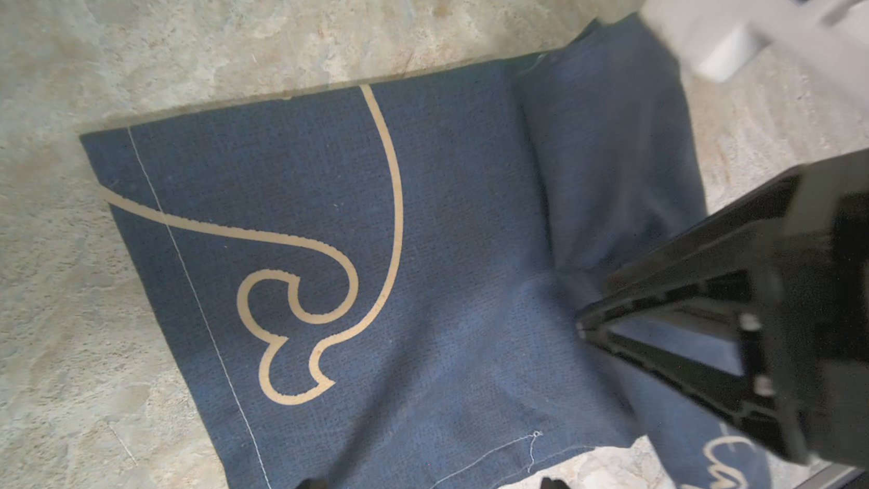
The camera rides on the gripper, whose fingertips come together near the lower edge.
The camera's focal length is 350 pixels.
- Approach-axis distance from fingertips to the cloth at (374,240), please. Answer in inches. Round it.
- 4 in
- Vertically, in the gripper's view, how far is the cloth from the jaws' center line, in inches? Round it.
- Up 1 in
